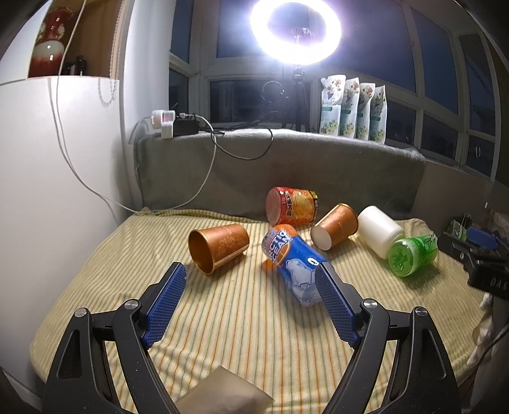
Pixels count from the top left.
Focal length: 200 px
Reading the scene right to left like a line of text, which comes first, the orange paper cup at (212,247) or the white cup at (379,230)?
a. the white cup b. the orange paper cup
a
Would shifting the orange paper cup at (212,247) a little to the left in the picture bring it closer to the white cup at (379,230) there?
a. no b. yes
a
